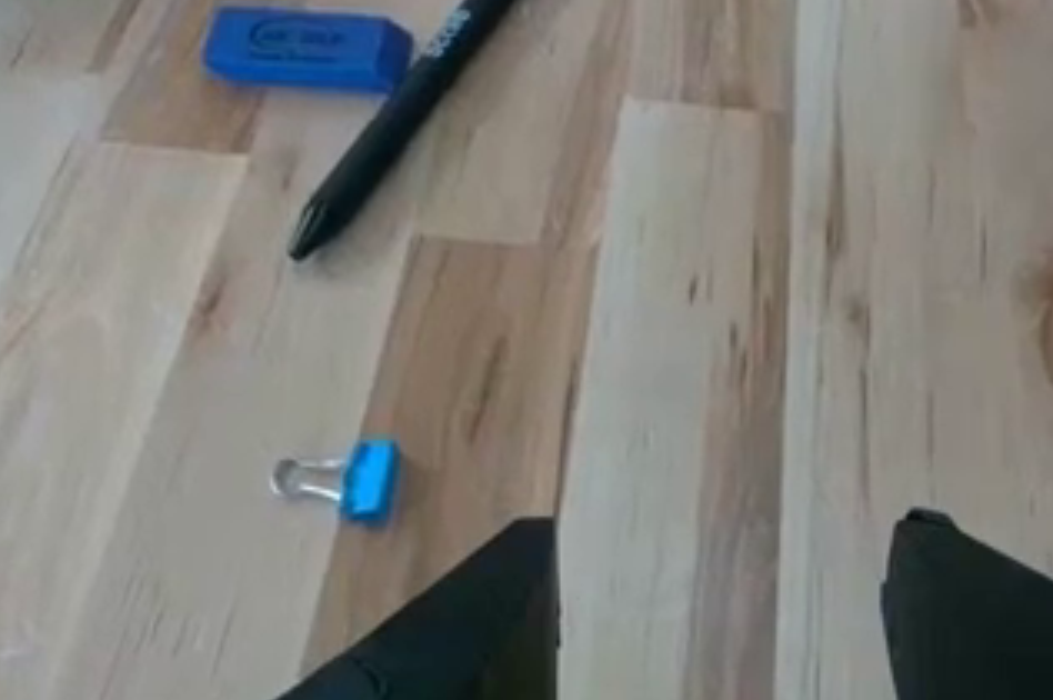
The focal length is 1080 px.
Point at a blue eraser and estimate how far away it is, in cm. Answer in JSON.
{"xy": [308, 48], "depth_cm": 26.5}
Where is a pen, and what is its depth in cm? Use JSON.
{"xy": [441, 71], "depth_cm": 26.5}
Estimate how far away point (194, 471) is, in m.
0.215
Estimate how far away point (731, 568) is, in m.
0.209
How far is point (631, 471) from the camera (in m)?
0.219
